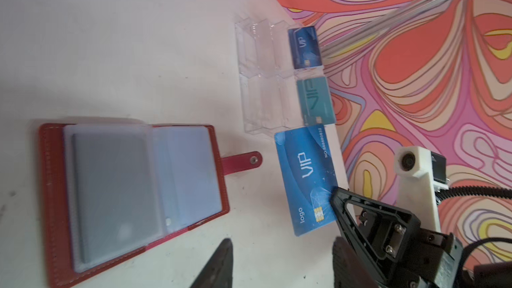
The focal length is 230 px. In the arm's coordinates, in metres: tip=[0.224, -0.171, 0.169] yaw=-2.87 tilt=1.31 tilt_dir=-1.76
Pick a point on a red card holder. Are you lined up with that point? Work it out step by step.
Red card holder: pixel (64, 277)
Where the gripper would land if it went straight down: (107, 264)
Offset right in the picture: about -0.022 m
Offset up in the picture: about -0.007 m
Picture right, in the arm's axes = (cos(yaw), sin(yaw)) = (cos(-2.87), sin(-2.87)) = (-0.963, -0.268)
Picture up, in the arm's axes = (-sin(yaw), cos(yaw)) = (0.268, -0.963)
Move = offset right * picture right + offset up * picture up = -0.022 * (-0.963, -0.268) + (-0.007) * (0.268, -0.963) = (0.019, 0.013) m
Target = tip + move = (0.224, -0.171) + (0.019, 0.013) = (0.243, -0.158) m
Distance to move = sqrt(0.019^2 + 0.013^2) = 0.023 m
Lined up (within 0.02 m)? 0.023 >= 0.02, so no
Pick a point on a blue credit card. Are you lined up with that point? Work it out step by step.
Blue credit card: pixel (302, 145)
Where the gripper would land if it went straight down: (107, 264)
Offset right in the picture: about 0.071 m
Offset up in the picture: about 0.086 m
Picture right, in the arm's axes = (cos(yaw), sin(yaw)) = (cos(-2.87), sin(-2.87)) = (-0.963, -0.268)
Picture up, in the arm's axes = (-sin(yaw), cos(yaw)) = (0.268, -0.963)
Move = offset right * picture right + offset up * picture up = 0.071 * (-0.963, -0.268) + 0.086 * (0.268, -0.963) = (-0.045, -0.102) m
Target = tip + move = (0.224, -0.171) + (-0.045, -0.102) = (0.179, -0.273) m
Distance to move = sqrt((-0.045)^2 + (-0.102)^2) = 0.111 m
Lined up (within 0.02 m)? 0.111 >= 0.02, so no
